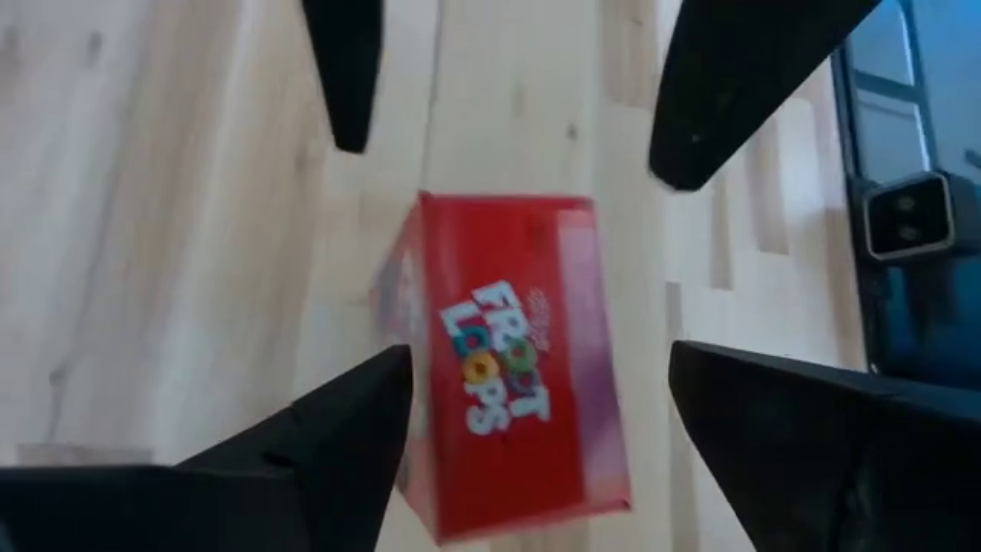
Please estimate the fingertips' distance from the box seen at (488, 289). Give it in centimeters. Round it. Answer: Looks like 2 centimeters.
